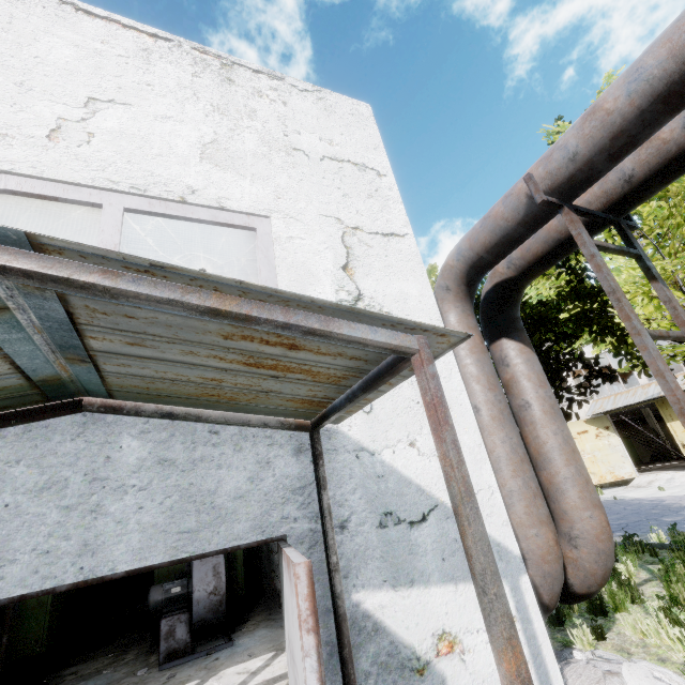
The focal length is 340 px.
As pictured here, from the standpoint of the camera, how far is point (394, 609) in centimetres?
237

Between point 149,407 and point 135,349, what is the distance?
32.1 inches

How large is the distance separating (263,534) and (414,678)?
135 cm

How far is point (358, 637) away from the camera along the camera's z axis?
2.21m

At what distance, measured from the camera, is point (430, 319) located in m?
3.80

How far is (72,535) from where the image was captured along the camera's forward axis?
1.90 meters

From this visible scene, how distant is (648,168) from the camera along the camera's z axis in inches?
139

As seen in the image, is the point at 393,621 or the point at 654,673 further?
the point at 654,673

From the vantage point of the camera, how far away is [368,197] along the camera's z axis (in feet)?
14.3

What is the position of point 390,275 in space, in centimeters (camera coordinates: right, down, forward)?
(54, -75, 386)

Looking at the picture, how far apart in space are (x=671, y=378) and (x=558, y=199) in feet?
6.47

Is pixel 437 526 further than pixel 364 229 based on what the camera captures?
No

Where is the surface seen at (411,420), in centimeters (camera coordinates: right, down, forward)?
(63, 71, 311)

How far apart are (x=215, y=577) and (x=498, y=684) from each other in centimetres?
675

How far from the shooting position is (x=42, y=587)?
69.7 inches

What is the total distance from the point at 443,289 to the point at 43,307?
14.5 ft

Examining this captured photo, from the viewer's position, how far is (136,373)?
5.90 ft

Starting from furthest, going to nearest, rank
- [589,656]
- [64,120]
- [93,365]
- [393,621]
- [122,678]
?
[122,678]
[589,656]
[64,120]
[393,621]
[93,365]

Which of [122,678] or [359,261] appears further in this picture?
[122,678]

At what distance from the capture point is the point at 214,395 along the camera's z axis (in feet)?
6.94

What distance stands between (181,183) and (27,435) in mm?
2449

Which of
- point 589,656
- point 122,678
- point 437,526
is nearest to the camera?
point 437,526

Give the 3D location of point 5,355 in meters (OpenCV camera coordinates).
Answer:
(-1.46, 0.06, 1.49)
